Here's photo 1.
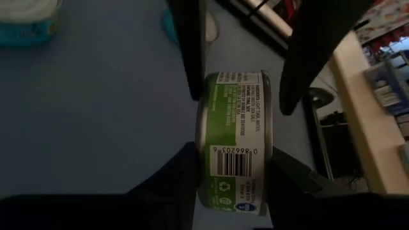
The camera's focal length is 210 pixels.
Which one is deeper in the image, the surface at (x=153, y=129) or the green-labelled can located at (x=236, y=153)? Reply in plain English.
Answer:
Between the green-labelled can located at (x=236, y=153) and the surface at (x=153, y=129), the object deeper in the scene is the surface at (x=153, y=129).
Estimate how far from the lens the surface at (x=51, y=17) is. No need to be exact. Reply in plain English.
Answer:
The distance between the camera and the surface at (x=51, y=17) comes out to 174 mm.
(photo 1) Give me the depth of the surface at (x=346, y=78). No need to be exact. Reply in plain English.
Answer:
The distance between the camera and the surface at (x=346, y=78) comes out to 237 mm.
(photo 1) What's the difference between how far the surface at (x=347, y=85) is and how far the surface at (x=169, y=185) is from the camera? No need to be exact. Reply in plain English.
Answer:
Subtracting the depth of the surface at (x=169, y=185) from that of the surface at (x=347, y=85) gives 169 mm.
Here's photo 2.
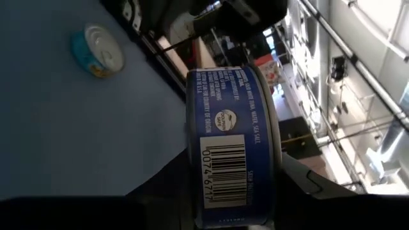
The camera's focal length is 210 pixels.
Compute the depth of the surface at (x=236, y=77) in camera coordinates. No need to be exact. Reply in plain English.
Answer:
The z-distance from the camera to the surface at (x=236, y=77) is 91 mm.
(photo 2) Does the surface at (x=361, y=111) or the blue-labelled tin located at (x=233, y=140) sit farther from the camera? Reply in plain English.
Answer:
Between the blue-labelled tin located at (x=233, y=140) and the surface at (x=361, y=111), the one that lies farther from the camera is the surface at (x=361, y=111).
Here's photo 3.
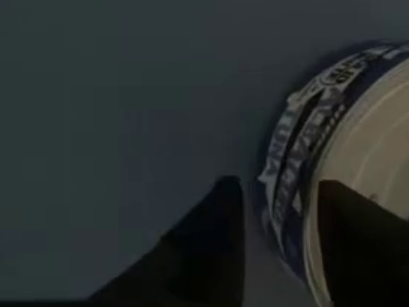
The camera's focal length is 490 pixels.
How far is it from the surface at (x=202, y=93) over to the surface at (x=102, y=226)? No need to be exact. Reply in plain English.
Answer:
A straight line from the surface at (x=202, y=93) to the surface at (x=102, y=226) would be 45 mm long.
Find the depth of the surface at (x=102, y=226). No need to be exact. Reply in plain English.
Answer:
The surface at (x=102, y=226) has a depth from the camera of 134 mm.
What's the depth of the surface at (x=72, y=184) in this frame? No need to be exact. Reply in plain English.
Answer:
The z-distance from the camera to the surface at (x=72, y=184) is 128 mm.
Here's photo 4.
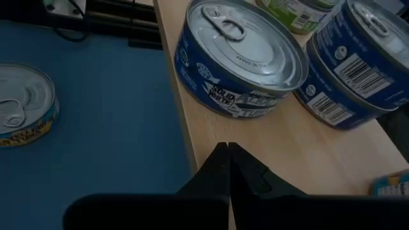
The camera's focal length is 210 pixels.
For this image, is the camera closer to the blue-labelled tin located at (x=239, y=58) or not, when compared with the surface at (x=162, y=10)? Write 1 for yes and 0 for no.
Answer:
1
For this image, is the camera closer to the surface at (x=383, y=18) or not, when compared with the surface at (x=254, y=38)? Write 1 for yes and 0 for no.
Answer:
0
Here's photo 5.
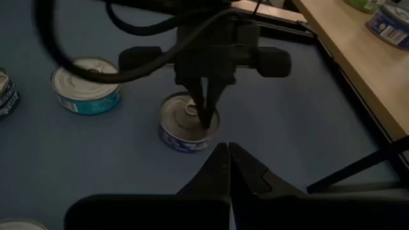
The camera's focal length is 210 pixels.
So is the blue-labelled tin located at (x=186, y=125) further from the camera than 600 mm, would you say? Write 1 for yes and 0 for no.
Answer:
0
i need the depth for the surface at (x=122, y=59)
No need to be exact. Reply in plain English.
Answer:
Relative to the camera, the surface at (x=122, y=59) sits at a depth of 218 mm.
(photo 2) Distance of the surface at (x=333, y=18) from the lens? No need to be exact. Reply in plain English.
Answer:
The surface at (x=333, y=18) lies at roughly 3789 mm from the camera.
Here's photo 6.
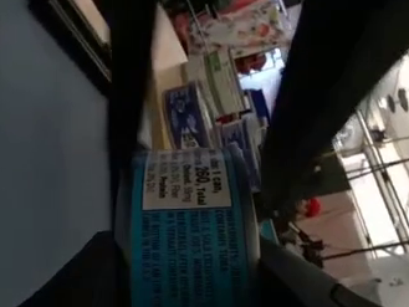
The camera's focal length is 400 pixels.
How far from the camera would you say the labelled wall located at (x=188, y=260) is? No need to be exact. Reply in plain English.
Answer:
The labelled wall located at (x=188, y=260) is at a depth of 100 mm.
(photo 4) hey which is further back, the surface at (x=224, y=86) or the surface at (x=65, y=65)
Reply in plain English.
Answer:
Comparing the surface at (x=224, y=86) with the surface at (x=65, y=65), the object at greater depth is the surface at (x=65, y=65).
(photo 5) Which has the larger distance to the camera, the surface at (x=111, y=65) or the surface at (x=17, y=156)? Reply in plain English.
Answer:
Between the surface at (x=111, y=65) and the surface at (x=17, y=156), the object deeper in the scene is the surface at (x=111, y=65).
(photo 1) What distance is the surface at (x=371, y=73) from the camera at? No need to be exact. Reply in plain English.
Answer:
The range from the camera to the surface at (x=371, y=73) is 313 mm.
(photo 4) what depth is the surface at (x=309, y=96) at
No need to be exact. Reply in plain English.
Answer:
Relative to the camera, the surface at (x=309, y=96) sits at a depth of 163 mm.
